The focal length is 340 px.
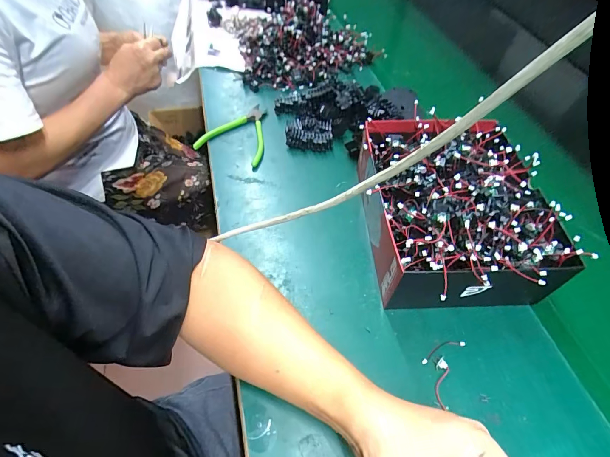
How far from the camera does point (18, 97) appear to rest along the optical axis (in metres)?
0.460

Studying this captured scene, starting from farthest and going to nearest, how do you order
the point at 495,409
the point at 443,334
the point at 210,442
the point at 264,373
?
the point at 210,442, the point at 443,334, the point at 495,409, the point at 264,373

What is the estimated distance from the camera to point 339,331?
0.381 metres

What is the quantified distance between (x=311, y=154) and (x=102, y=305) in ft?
1.240

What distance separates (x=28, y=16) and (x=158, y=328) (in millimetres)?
471

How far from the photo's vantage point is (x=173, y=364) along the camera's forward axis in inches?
22.02

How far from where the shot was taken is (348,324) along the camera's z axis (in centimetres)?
38.6

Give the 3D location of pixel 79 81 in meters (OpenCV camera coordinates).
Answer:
(-0.361, -0.236, 0.546)

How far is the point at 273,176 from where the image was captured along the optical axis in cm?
52.0

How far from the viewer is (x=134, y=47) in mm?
568

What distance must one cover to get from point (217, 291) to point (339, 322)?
0.147 meters

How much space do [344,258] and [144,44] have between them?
1.630 ft

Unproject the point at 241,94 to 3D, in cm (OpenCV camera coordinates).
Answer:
(-11.8, -25.2, 64.0)

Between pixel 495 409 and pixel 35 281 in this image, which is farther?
pixel 495 409

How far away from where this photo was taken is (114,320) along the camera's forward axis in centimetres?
27.2

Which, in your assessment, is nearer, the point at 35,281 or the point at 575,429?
the point at 35,281

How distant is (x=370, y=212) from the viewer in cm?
45.9

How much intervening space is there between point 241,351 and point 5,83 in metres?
0.467

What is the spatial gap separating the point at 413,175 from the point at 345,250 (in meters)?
0.128

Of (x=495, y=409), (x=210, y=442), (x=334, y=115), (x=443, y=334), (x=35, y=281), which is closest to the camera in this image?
(x=35, y=281)

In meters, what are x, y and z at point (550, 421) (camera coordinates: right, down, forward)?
(0.239, 0.188, 0.332)

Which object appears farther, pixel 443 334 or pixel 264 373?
pixel 443 334

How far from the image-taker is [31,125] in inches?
18.85
